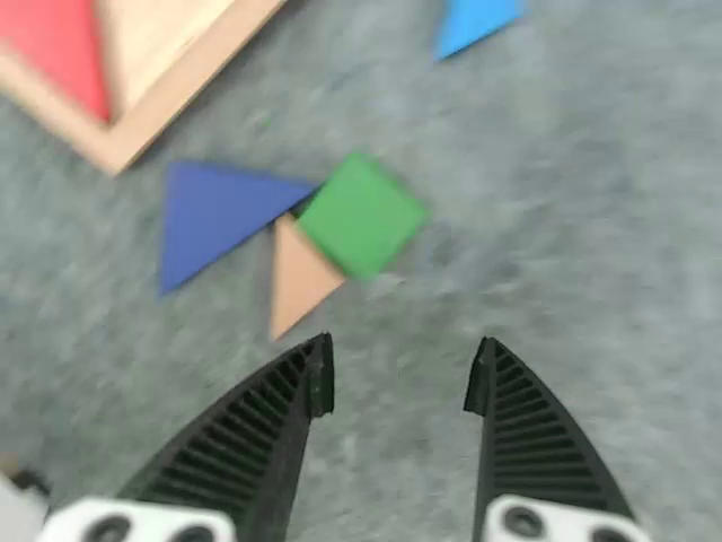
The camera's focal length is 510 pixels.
Quick one: is the green square under 3 in wide? Return JSON.
=> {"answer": true}
distance camera the green square
Report lengths in inches. Return JSON.
=> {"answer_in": 7.4}
Estimate depth: the light blue triangle. Report lengths in inches. Return JSON.
=> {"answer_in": 7.1}
